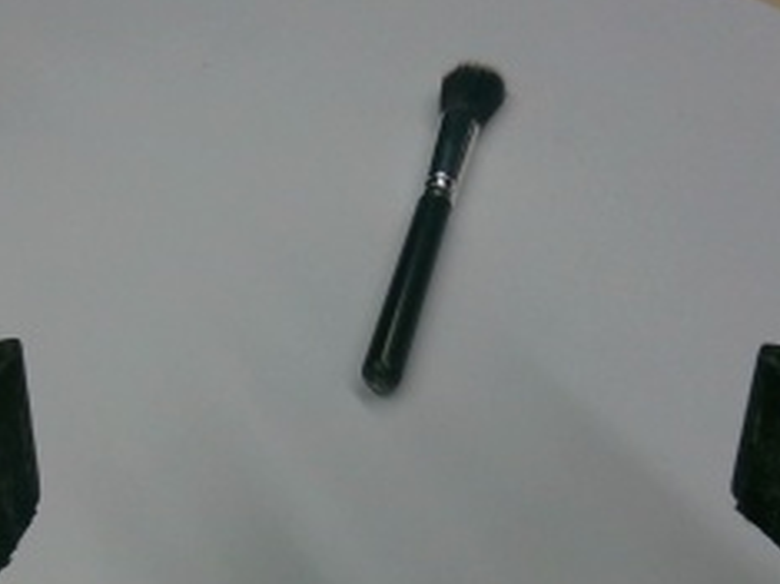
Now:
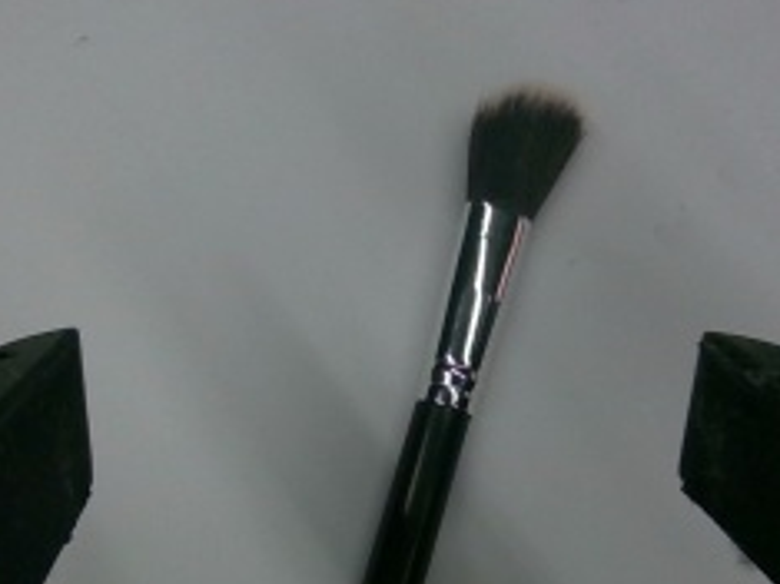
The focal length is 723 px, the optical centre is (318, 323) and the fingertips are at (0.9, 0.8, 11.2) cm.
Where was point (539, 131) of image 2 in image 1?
[481, 79]
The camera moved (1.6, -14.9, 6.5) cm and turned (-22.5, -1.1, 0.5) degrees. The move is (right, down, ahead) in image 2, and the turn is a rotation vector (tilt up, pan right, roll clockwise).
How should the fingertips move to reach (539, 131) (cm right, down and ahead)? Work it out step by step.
Match in image 1: (481, 79)
Lens distortion: small
Without the rotation = (481, 79) rotated by (22.5, 1.1, -0.5) degrees = (536, -314)
Shift in y = -314 - 131 = -445 px
Pixels from centre = -314 - 323 = -637 px
Depth = (focal length * move down - pixels from centre * move ahead) / shift = (723 * (-14.9) - (-637) * 6.5) / (-445) = (-10772.7 - (-4140.5)) / (-445) = -6632.2 / (-445) = 14.9 cm
Right of the camera = (x - centre x) * depth / focal length = (539 - 318) * 14.9 / 723 = 4.6 cm
Down from the camera = (y - centre y) * depth / focal length = (131 - 323) * 14.9 / 723 = -4.0 cm
From the fingertips = (right, down, depth) - fingertips = (4.6, -4.0, 14.9) - (0.9, 0.8, 11.2) = (3.7, -4.8, 3.7) cm
Would closing now pinch that exact spot? no
